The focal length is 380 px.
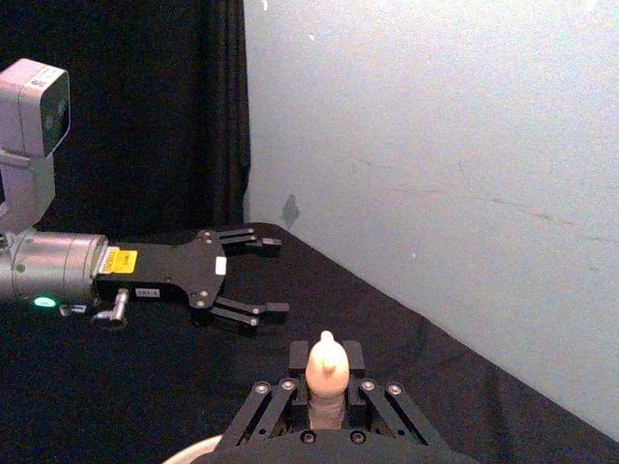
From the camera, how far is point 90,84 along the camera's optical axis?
759 mm

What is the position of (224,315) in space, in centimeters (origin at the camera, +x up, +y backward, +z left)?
(-6.2, -28.4, 6.1)

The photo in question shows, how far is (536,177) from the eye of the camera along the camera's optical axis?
370 millimetres

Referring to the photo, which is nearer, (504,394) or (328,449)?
(328,449)

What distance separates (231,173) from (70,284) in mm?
672

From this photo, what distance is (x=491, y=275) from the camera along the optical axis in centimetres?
42.3

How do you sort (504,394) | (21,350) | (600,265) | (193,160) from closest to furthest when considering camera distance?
(600,265), (504,394), (21,350), (193,160)

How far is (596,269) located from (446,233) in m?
0.161

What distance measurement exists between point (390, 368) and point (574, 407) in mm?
176

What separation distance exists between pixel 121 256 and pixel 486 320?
0.386m

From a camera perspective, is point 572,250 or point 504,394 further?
point 504,394

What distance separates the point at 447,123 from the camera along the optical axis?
1.466 ft

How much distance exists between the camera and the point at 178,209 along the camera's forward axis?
935 millimetres

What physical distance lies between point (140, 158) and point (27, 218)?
65.2 cm

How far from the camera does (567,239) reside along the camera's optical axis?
35.3 cm

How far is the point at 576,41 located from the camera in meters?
0.326

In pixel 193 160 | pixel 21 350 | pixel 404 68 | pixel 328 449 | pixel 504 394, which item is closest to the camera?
pixel 328 449

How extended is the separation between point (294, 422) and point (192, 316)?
0.178m

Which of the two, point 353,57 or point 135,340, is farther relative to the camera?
point 353,57

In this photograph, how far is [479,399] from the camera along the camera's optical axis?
0.367m

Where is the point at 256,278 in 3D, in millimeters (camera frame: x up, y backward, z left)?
(-73, -596, 79)

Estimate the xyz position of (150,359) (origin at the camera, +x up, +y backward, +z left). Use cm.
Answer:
(-13.8, -41.2, 17.1)

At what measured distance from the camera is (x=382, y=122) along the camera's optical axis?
53.6cm
